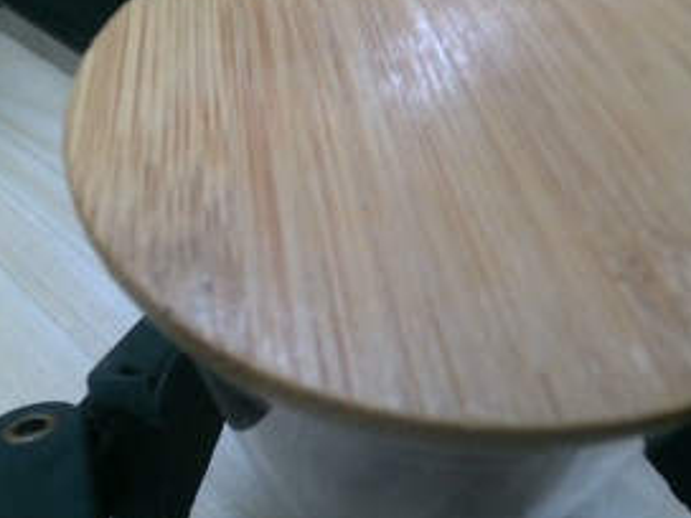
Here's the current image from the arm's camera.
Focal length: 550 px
Q1. what is distance of pixel (13, 272) to the camera
Measure in inches.
A1. 6.2 inches

Q2. what is distance of pixel (16, 105) to the camera
Measure in inches.
A2. 8.1 inches

Q3. what is distance of pixel (80, 366) to the camera
Measure in inches.
A3. 5.5 inches

Q4. what is distance of pixel (24, 278) to the camera
Measure in inches.
A4. 6.2 inches

Q5. what is distance of pixel (661, 509) to the camera
Measure in inches.
A5. 4.5 inches

